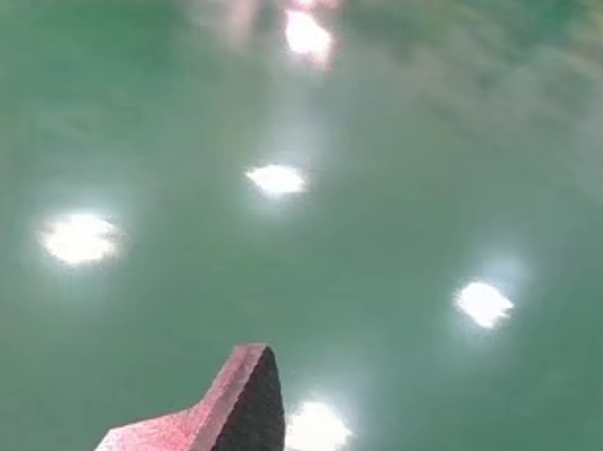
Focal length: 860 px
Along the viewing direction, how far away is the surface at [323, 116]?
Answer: 2.71 m
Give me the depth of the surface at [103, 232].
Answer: 2.06 m
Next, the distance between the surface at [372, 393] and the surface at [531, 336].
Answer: 0.49 m
